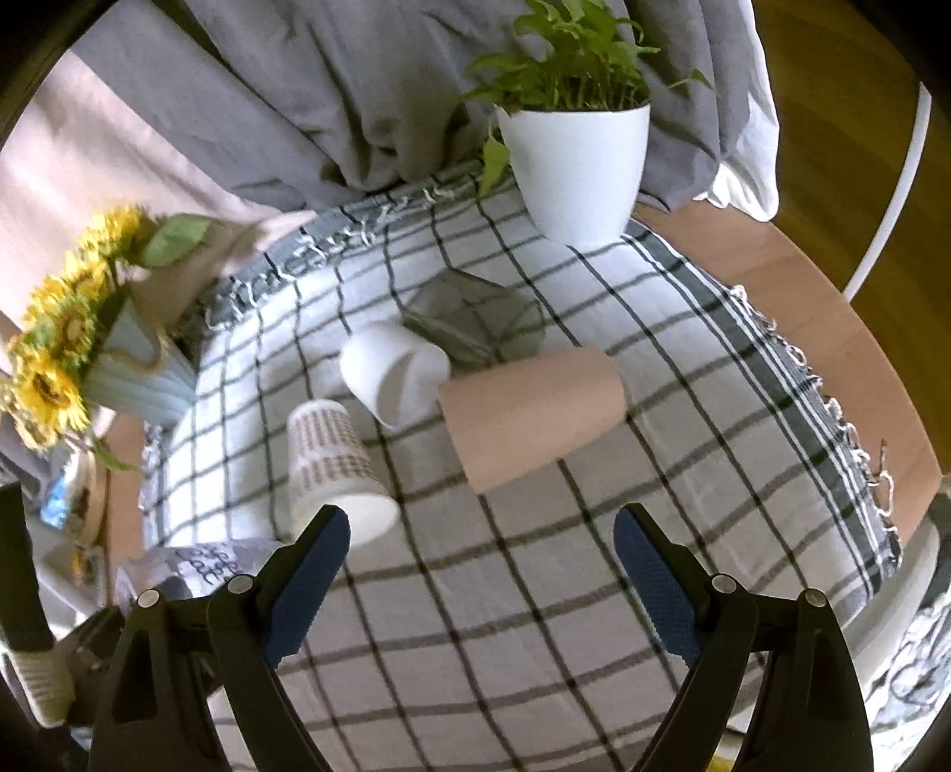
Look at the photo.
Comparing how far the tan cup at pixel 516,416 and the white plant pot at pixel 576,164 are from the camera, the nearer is the tan cup.
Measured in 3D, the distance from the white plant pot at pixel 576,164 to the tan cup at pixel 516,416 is 21.7 cm.
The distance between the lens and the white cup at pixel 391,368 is 23.3 cm.
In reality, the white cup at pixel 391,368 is 8.2 cm wide.
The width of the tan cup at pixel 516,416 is 6.3 cm.
